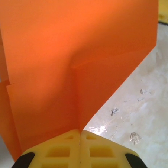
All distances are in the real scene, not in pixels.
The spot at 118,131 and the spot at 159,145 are 7.2 cm apart.
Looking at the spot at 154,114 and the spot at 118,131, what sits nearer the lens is the spot at 118,131.
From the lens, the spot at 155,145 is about 18.7 cm away.
